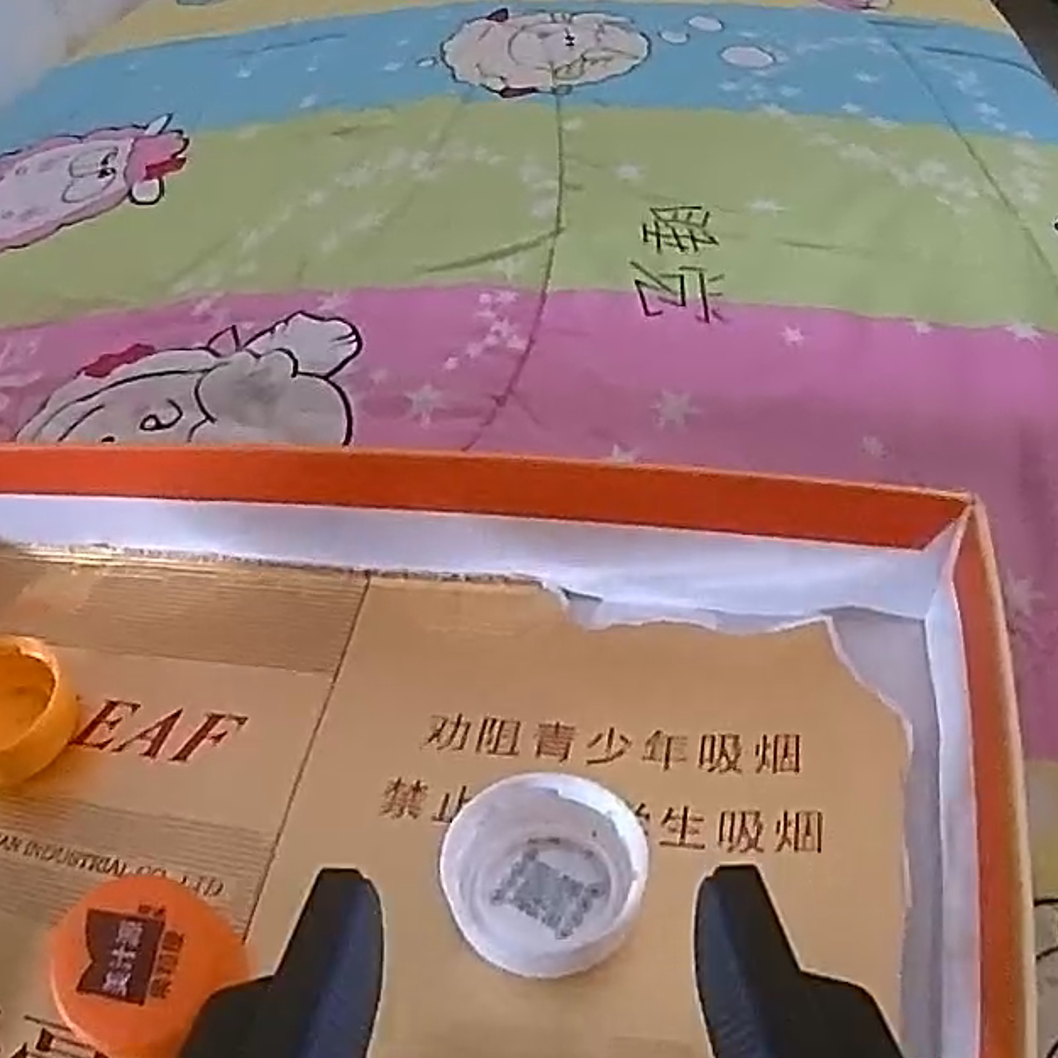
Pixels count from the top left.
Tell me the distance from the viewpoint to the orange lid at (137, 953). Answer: 14.2 centimeters.
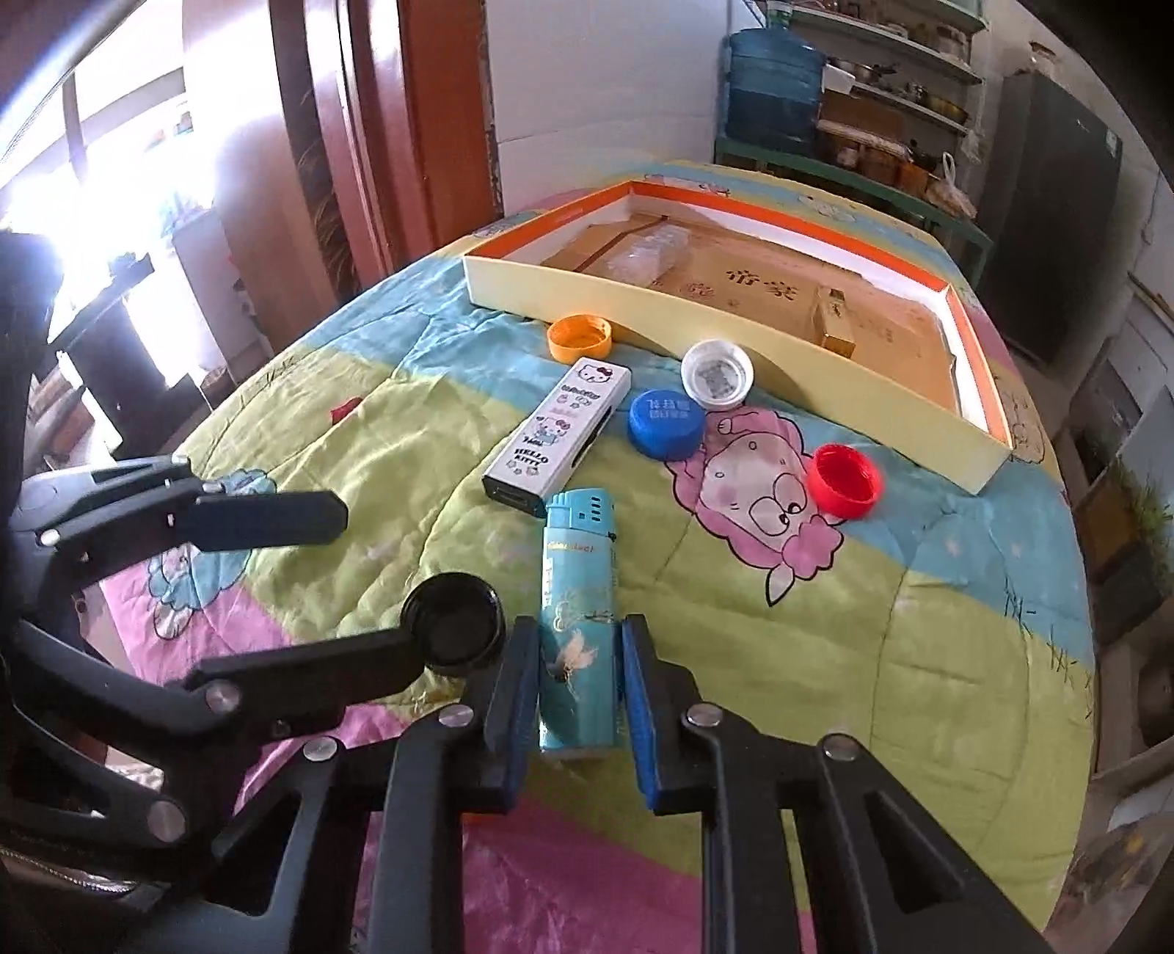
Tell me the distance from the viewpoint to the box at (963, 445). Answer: 14.5 centimeters.
